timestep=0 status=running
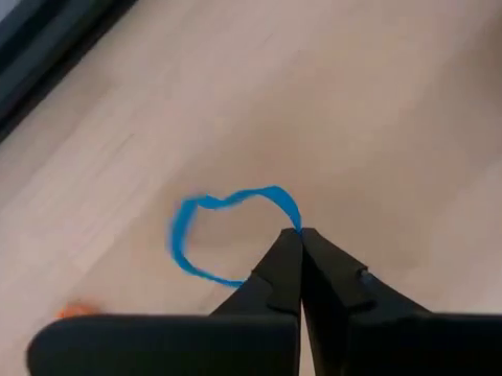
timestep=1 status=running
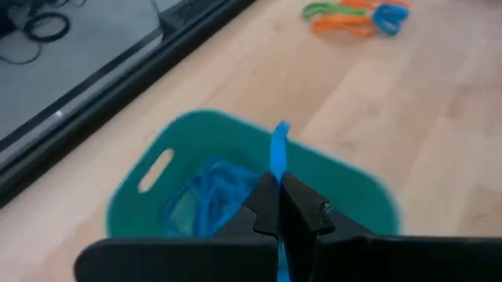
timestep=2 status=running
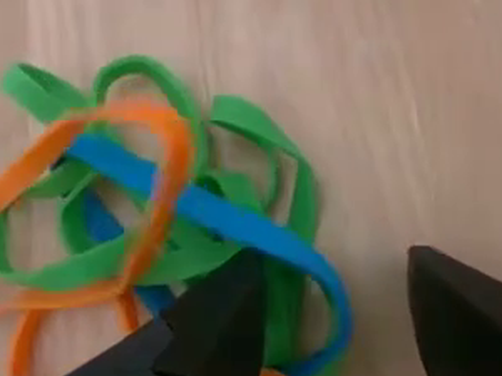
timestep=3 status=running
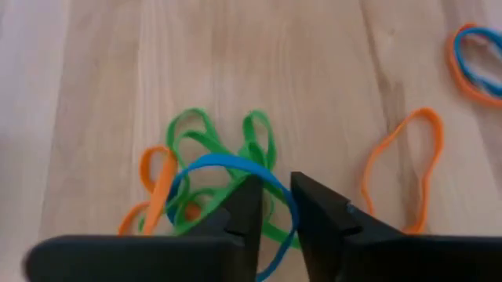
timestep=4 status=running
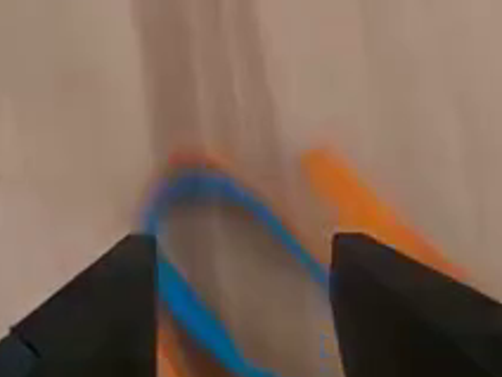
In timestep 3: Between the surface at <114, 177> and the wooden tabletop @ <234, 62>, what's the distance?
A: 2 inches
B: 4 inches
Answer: B: 4 inches
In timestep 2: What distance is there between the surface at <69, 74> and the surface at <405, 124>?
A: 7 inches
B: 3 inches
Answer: B: 3 inches
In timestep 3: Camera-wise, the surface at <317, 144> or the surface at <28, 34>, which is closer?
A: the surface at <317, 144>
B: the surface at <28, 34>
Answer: A: the surface at <317, 144>
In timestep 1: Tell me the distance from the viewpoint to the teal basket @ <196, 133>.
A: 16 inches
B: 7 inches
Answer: B: 7 inches
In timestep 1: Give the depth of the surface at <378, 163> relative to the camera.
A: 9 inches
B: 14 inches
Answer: A: 9 inches
